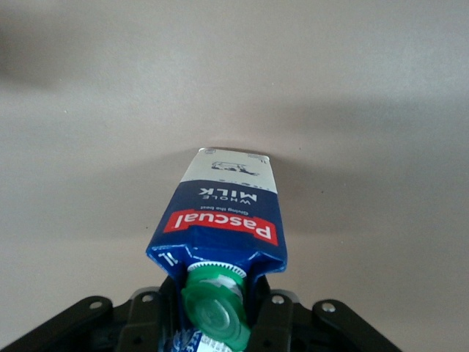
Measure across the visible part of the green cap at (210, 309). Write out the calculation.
Physical size ≈ 2.6 cm
Edge pixels: (186, 313), (242, 305)
Size in pixels = √((242 − 186)² + (313 − 305)²) = 57 px
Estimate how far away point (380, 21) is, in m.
0.28
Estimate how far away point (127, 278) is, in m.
0.37
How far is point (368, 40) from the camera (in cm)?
28.8
